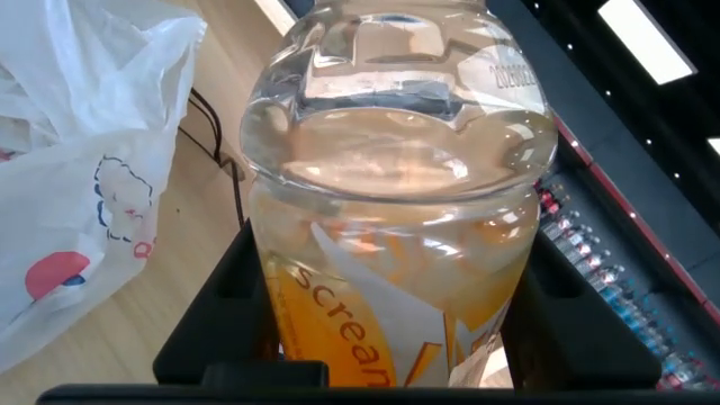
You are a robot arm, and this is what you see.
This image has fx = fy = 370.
camera to the spot at (695, 348) distance pls
Answer in metres. Reply in plain English.
Answer:
The distance between the lens and the spot at (695, 348) is 1.76m.
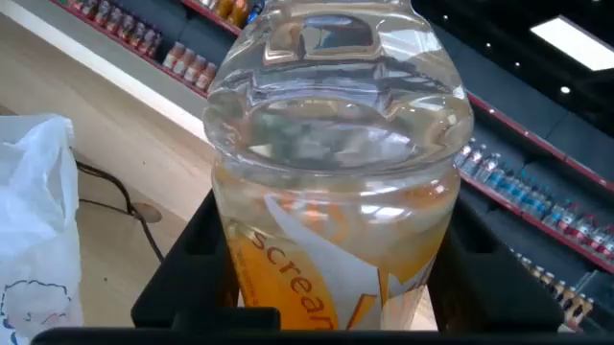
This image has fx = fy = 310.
camera to the spot at (555, 56) distance pls
Answer in metres. Reply in plain English.
Answer:
The distance between the lens and the spot at (555, 56) is 1.67m.
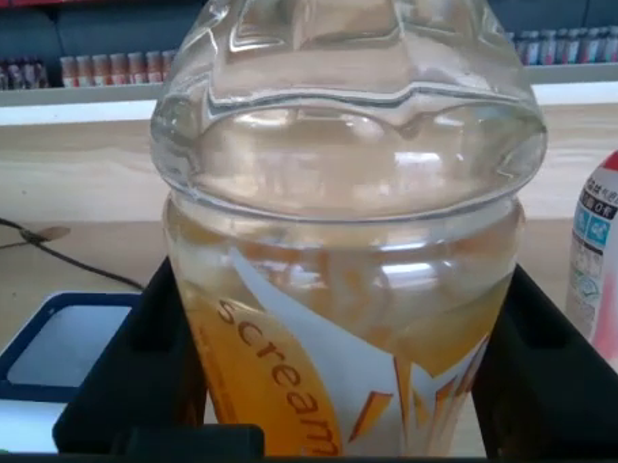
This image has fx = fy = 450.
camera to the spot at (52, 38) distance pls
Answer in metres. Reply in plain English.
Answer:
The distance between the lens and the spot at (52, 38) is 1.85m.
